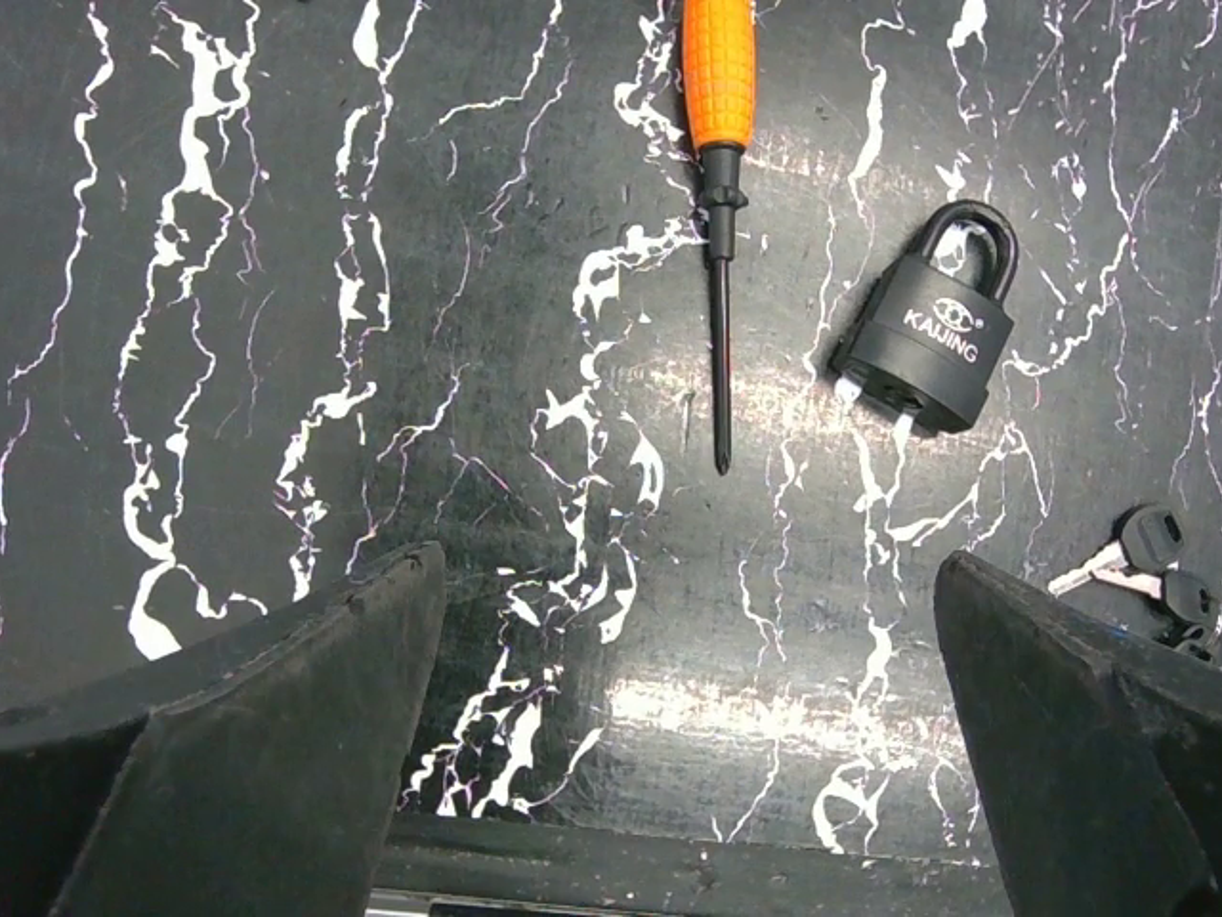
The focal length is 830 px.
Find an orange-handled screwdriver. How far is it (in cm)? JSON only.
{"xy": [716, 42], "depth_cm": 29.9}
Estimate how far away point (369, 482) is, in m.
0.300
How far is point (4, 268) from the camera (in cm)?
28.6
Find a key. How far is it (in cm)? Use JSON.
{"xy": [1150, 543], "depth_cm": 33.8}
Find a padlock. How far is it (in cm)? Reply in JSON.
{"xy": [925, 342], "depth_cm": 30.3}
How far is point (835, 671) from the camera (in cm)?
32.1
